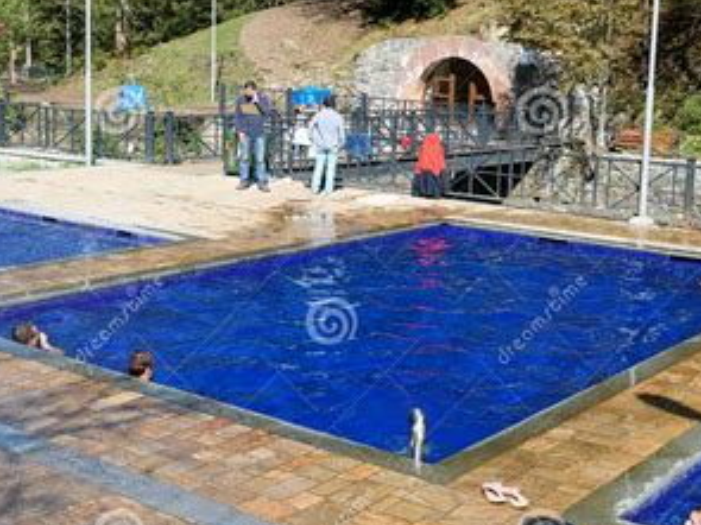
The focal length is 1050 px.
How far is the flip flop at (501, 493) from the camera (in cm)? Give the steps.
Endpoints: (480, 489), (529, 500)
Physical span ≈ 33.2 cm
Span in the image = √((529 − 480)² + (500 − 489)²) = 50 px
Depth = focal length × physical span / span in the image = 1050 × 33.2 / 50 = 697.2 cm
